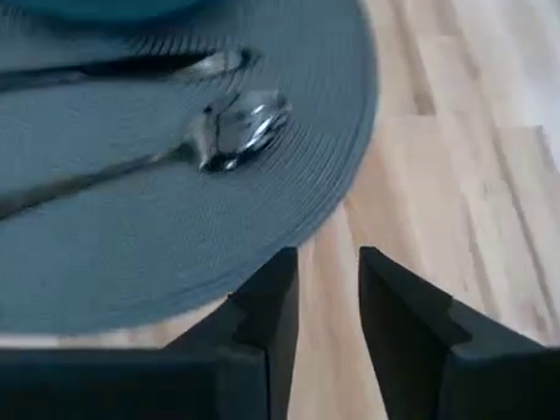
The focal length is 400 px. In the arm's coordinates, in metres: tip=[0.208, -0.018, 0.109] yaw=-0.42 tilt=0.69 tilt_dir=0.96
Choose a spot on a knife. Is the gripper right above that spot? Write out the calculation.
Knife: at (63, 78)
Where the gripper would land: (276, 300)
Offset right in the image ≈ -0.131 m
Offset up in the image ≈ 0.124 m
Image right, in the arm's axes = (cos(yaw), sin(yaw)) = (cos(-0.42), sin(-0.42)) = (0.913, -0.408)
Image up, in the arm's axes = (-sin(yaw), cos(yaw)) = (0.408, 0.913)
Move = offset right * image right + offset up * image up = -0.131 * (0.913, -0.408) + 0.124 * (0.408, 0.913) = (-0.069, 0.167) m
Target = tip + move = (0.208, -0.018) + (-0.069, 0.167) = (0.139, 0.149) m
Length of the move = sqrt((-0.069)^2 + 0.167^2) = 0.181 m
Lined up (within 0.02 m)? 0.181 >= 0.02, so no
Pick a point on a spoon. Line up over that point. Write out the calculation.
Spoon: at (224, 129)
Where the gripper would land: (276, 300)
Offset right in the image ≈ -0.035 m
Offset up in the image ≈ 0.101 m
Image right, in the arm's axes = (cos(yaw), sin(yaw)) = (cos(-0.42), sin(-0.42)) = (0.913, -0.408)
Image up, in the arm's axes = (-sin(yaw), cos(yaw)) = (0.408, 0.913)
Move = offset right * image right + offset up * image up = -0.035 * (0.913, -0.408) + 0.101 * (0.408, 0.913) = (0.009, 0.106) m
Target = tip + move = (0.208, -0.018) + (0.009, 0.106) = (0.217, 0.088) m
Length of the move = sqrt(0.009^2 + 0.106^2) = 0.106 m
Lined up before the move (within 0.02 m)? 0.106 >= 0.02, so no
